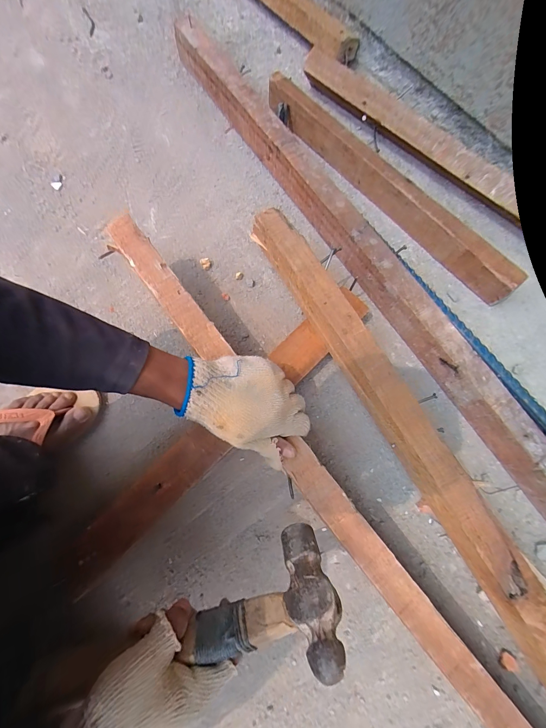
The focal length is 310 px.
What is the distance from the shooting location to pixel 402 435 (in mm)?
350

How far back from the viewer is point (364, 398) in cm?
38.9

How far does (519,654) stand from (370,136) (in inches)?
31.28

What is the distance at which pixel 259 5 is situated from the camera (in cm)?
60.6

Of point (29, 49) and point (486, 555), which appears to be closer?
point (486, 555)

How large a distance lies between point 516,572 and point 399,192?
0.510m

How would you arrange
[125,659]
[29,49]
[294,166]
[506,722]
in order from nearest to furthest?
[125,659]
[506,722]
[294,166]
[29,49]

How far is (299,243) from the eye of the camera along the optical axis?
394mm

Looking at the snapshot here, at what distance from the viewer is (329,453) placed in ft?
1.392

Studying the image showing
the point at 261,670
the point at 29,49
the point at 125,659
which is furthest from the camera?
the point at 29,49

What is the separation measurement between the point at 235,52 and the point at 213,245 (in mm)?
428

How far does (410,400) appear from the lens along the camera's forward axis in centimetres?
35.0

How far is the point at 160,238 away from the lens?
0.504 meters

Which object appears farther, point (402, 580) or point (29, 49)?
point (29, 49)

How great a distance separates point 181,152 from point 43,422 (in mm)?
491

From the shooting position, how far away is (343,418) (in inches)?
17.17

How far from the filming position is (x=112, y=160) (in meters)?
0.537

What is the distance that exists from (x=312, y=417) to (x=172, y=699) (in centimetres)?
30.1

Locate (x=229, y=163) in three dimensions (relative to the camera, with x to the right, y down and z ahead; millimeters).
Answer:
(-77, -355, 544)

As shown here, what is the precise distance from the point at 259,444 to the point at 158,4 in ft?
2.934

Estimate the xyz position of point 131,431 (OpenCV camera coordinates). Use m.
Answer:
(-0.199, 0.095, 0.432)

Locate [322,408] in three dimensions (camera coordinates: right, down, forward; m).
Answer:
(0.070, 0.063, 0.441)

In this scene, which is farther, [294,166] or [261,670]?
[294,166]
